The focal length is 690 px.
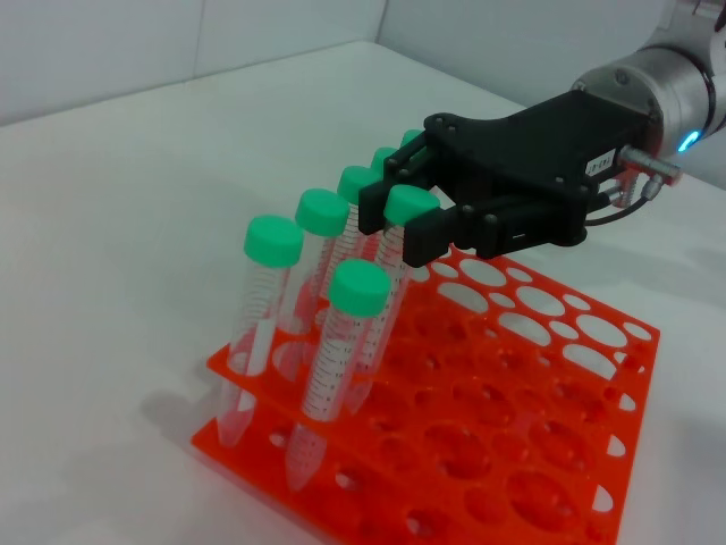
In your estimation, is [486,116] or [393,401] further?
[486,116]

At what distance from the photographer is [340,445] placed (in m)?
0.26

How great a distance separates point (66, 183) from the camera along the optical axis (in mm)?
460

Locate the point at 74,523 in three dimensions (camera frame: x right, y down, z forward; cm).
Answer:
(-10.7, 9.5, 26.6)

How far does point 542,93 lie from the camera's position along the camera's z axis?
2.987 ft

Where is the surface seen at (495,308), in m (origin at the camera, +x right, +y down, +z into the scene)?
(0.077, 0.018, 0.382)

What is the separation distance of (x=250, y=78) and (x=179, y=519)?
0.53 metres

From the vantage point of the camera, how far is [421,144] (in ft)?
1.02

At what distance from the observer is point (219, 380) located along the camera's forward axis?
349 millimetres

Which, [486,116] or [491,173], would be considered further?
[486,116]

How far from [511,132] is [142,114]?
364 mm

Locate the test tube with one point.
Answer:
(391,266)

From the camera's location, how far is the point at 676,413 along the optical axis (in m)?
0.44

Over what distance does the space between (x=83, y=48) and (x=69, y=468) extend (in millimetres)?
365

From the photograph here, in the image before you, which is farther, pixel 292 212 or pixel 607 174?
pixel 292 212

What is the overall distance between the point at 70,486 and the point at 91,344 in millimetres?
85

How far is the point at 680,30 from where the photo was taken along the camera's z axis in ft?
1.22

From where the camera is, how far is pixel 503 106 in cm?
88.6
